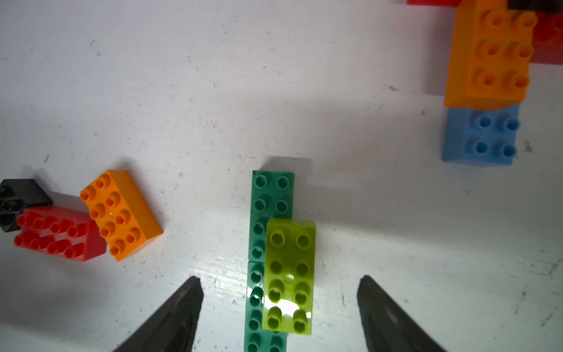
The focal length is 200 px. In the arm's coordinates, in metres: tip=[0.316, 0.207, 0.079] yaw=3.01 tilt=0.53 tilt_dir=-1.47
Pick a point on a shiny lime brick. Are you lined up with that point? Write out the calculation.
Shiny lime brick: pixel (289, 274)
Spot straight below the gripper: (287, 262)
Error right in the picture ≈ 0.001 m
Error up in the picture ≈ -0.008 m
Picture right, in the arm's axes = (cos(yaw), sin(yaw)) = (cos(3.01), sin(3.01)) = (-0.991, 0.131)
Picture up, in the arm's axes = (-sin(yaw), cos(yaw)) = (-0.131, -0.991)
Move = error right · picture right + error up · picture up = 0.001 · (-0.991, 0.131) + (-0.008) · (-0.131, -0.991) = (0.000, 0.008) m
New position = tip + move = (0.316, 0.207) + (0.000, 0.008) = (0.316, 0.215) m
Length of the move = √(0.000² + 0.008²) = 0.008 m
Lined up (within 0.02 m)? 0.008 < 0.02, so yes
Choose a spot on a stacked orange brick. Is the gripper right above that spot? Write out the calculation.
Stacked orange brick: pixel (490, 51)
Spot straight below the gripper: (287, 262)
Error right in the picture ≈ 0.118 m
Error up in the picture ≈ 0.119 m
Picture right, in the arm's axes = (cos(yaw), sin(yaw)) = (cos(3.01), sin(3.01)) = (-0.991, 0.131)
Picture up, in the arm's axes = (-sin(yaw), cos(yaw)) = (-0.131, -0.991)
Move = error right · picture right + error up · picture up = 0.118 · (-0.991, 0.131) + 0.119 · (-0.131, -0.991) = (-0.133, -0.102) m
New position = tip + move = (0.316, 0.207) + (-0.133, -0.102) = (0.183, 0.105) m
Length of the move = √((-0.133)² + (-0.102)²) = 0.168 m
Lined up (within 0.02 m)? 0.168 ≥ 0.02, so no
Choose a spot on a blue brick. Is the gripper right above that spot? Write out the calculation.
Blue brick: pixel (481, 137)
Spot straight below the gripper: (287, 262)
Error right in the picture ≈ 0.128 m
Error up in the picture ≈ 0.075 m
Picture right, in the arm's axes = (cos(yaw), sin(yaw)) = (cos(3.01), sin(3.01)) = (-0.991, 0.131)
Picture up, in the arm's axes = (-sin(yaw), cos(yaw)) = (-0.131, -0.991)
Move = error right · picture right + error up · picture up = 0.128 · (-0.991, 0.131) + 0.075 · (-0.131, -0.991) = (-0.137, -0.058) m
New position = tip + move = (0.316, 0.207) + (-0.137, -0.058) = (0.179, 0.149) m
Length of the move = √((-0.137)² + (-0.058)²) = 0.149 m
Lined up (within 0.02 m)? 0.149 ≥ 0.02, so no
